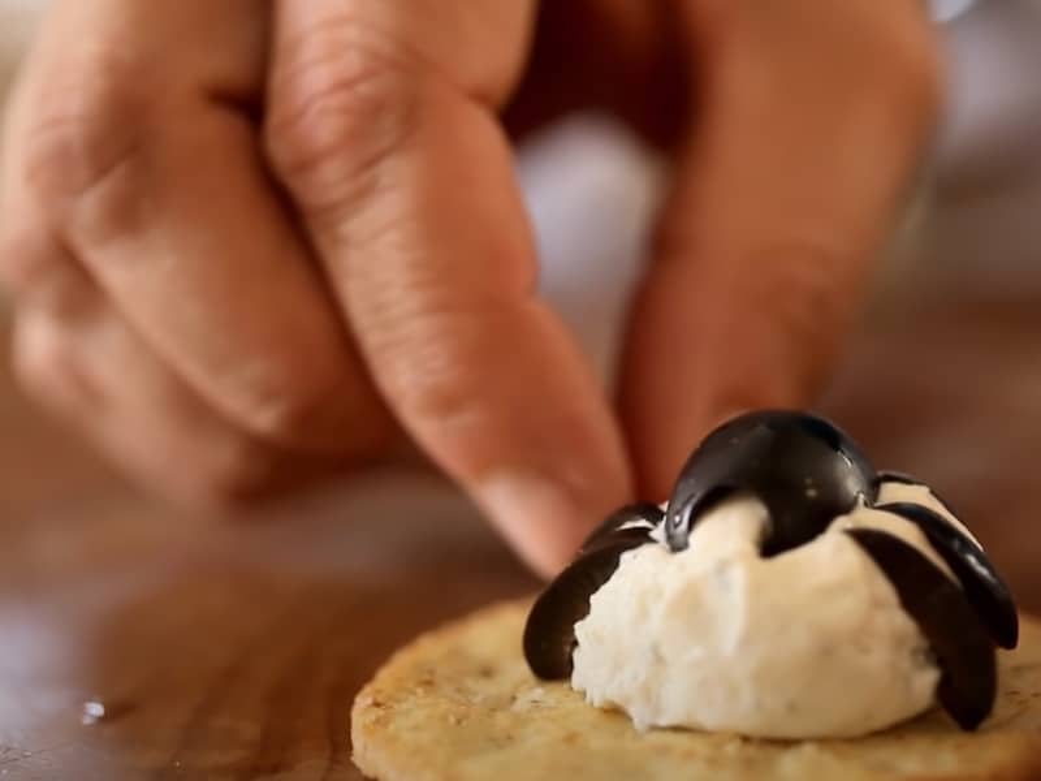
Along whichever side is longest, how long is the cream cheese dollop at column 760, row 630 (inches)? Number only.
1.2
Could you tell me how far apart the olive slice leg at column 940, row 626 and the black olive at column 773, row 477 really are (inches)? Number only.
0.7
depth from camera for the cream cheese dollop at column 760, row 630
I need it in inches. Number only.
6.8
